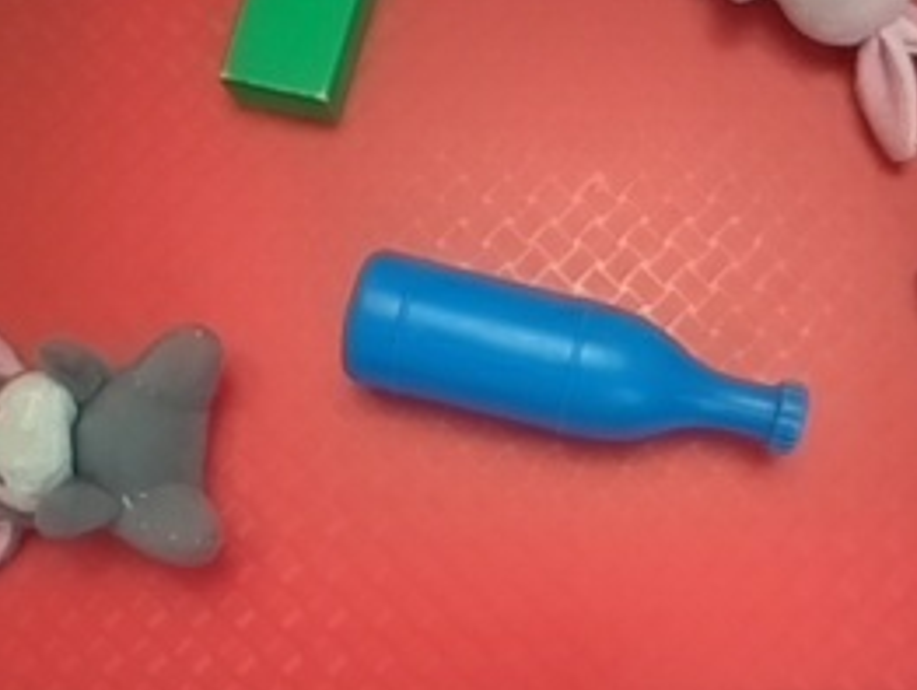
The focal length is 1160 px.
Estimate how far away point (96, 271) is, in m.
0.285
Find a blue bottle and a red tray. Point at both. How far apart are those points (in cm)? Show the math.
Blue bottle: at (442, 334), depth ≈ 26.0 cm
Red tray: at (456, 611), depth ≈ 28.2 cm
Difference across the image ≈ 6.5 cm
Depth difference = 28.2 - 26.0 = 2.2 cm
Straight-line distance = √(difference across the image² + depth difference²) = √(6.5² + 2.2²) = 6.9 cm
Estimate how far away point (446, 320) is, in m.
0.260
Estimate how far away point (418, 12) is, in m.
0.292
